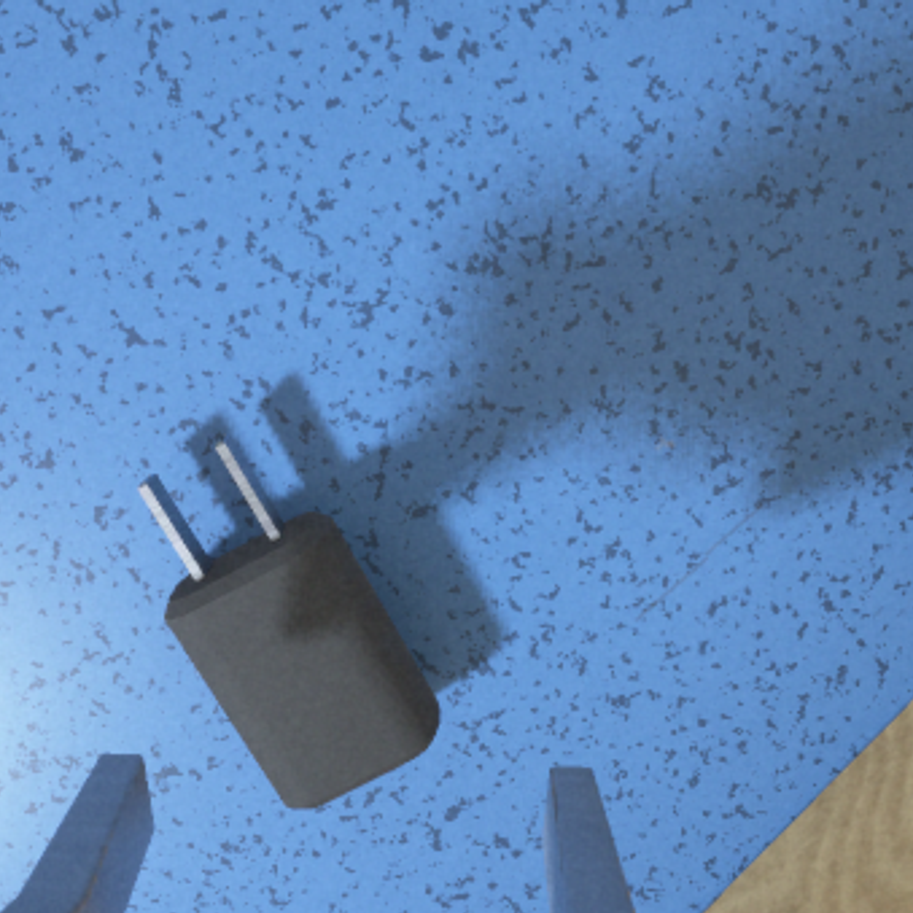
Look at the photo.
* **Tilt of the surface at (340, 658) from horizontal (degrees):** 4 deg
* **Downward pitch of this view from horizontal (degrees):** 77 deg
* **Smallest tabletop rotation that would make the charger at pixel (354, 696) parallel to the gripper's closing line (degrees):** 61 deg
